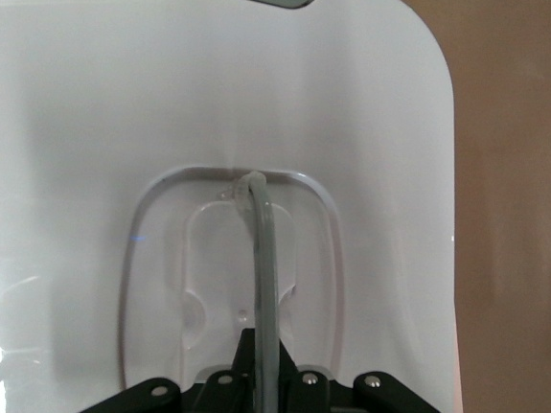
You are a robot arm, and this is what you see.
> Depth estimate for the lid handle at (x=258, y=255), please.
119 mm
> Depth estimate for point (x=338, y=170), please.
166 mm
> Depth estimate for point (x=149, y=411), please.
102 mm
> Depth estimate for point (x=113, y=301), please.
142 mm
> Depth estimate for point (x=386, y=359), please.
167 mm
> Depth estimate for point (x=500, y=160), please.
429 mm
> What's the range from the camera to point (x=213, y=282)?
149 mm
